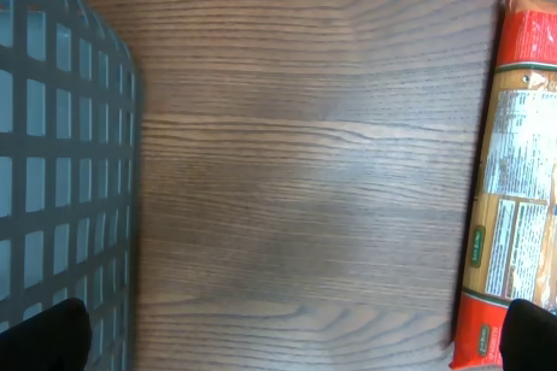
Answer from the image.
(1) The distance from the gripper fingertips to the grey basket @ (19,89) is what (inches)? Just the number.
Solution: 7.1
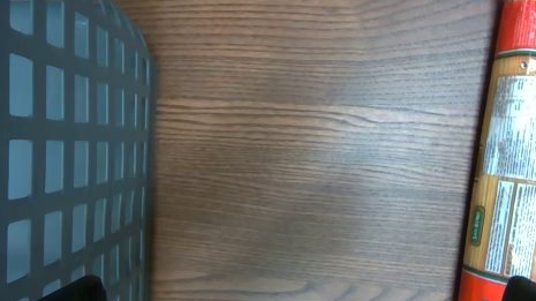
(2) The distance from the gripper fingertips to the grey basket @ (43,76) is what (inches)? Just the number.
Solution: 7.1
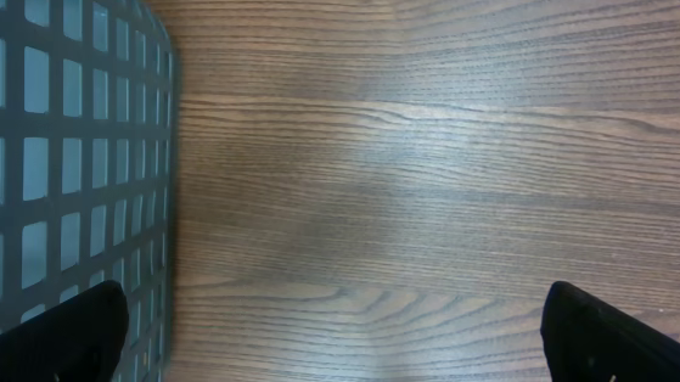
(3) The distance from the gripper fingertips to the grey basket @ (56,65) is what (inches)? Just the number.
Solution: 7.1
